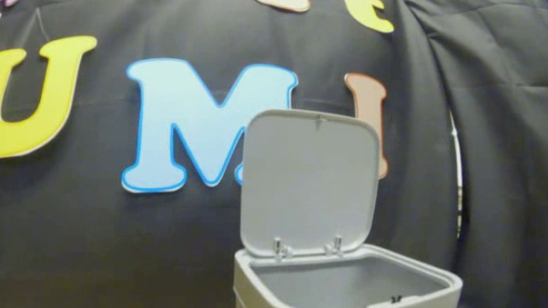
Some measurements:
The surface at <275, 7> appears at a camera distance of 78.8 cm.
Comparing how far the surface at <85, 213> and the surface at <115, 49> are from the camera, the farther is the surface at <115, 49>.
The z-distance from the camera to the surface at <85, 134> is 53.5 cm.
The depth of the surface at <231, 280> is 60.1 cm.
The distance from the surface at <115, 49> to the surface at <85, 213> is 44.8 cm.
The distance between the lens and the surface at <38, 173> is 47.9 cm.
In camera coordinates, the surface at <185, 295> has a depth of 55.5 cm.
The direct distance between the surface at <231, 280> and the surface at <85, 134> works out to 50.4 cm.
